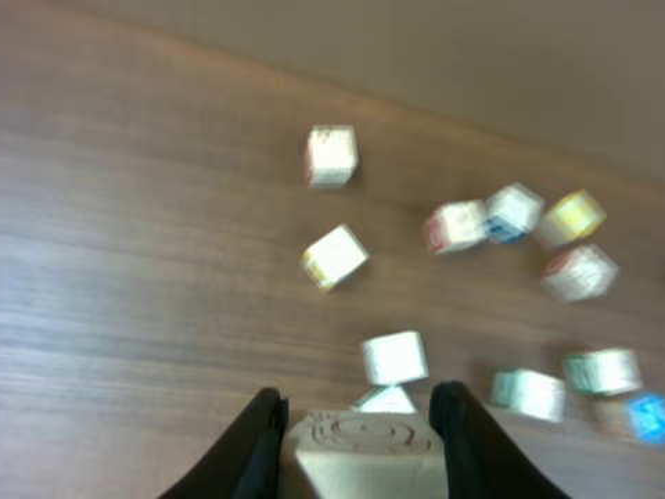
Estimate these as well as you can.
Q: Is the horse cube at column 456, row 222 narrower than 60 millimetres or not?
A: yes
Q: Tell me the move, in the camera's own directions (left/right, up/down, forward/back), that brings the pale cube at column 395, row 361 to where the horse cube at column 456, row 222 is.
A: right by 49 millimetres, up by 94 millimetres, forward by 42 millimetres
